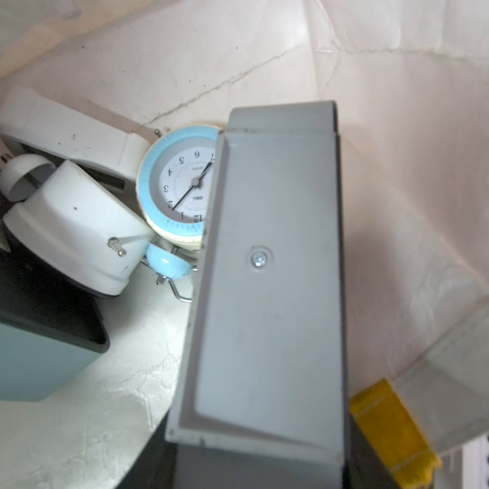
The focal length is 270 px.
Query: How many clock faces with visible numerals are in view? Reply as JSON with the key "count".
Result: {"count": 1}
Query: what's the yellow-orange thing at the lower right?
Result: It looks like a yellow-orange piece of fabric or tape next to a whitish strip.
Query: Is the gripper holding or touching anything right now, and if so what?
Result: No object is clearly held; the grey gripper body covers the middle of the view and its fingertips can't be seen.
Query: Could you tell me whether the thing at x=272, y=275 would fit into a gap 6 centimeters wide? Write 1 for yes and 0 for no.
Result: 1
